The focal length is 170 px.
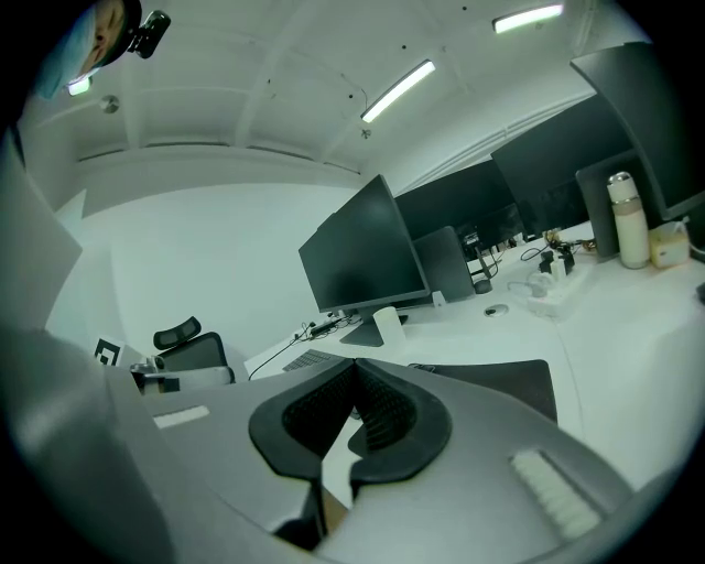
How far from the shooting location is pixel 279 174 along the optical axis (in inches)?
83.53

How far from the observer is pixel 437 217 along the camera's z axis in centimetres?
63.4

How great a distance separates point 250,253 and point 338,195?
192.1cm

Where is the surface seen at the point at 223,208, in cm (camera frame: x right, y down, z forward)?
(-145.9, -78.8, 149.2)

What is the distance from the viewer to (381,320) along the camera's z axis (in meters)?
0.418

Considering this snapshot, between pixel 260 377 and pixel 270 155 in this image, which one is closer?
pixel 260 377

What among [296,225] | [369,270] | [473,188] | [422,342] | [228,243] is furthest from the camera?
[296,225]

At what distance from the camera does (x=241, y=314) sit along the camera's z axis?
136.1cm

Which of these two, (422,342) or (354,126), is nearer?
(422,342)

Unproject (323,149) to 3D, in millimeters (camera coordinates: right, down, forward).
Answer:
(-579, -2471, 2658)

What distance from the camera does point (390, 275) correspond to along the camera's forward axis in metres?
0.423

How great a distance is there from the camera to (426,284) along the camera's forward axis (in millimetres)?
368

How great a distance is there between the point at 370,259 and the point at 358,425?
380mm

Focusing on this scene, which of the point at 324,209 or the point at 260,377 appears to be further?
the point at 324,209

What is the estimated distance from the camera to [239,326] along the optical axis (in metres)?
1.318

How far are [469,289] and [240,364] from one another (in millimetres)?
1730

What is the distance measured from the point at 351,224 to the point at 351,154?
11.943ft

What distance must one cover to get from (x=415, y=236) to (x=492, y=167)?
490 mm

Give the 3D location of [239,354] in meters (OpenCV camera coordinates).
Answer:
(-1.023, 0.672, 1.243)

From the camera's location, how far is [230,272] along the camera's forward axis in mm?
1398

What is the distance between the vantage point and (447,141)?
6.856ft

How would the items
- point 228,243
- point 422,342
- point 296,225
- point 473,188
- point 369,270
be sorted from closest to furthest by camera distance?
point 422,342 → point 369,270 → point 473,188 → point 228,243 → point 296,225

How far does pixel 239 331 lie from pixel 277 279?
64.3 cm
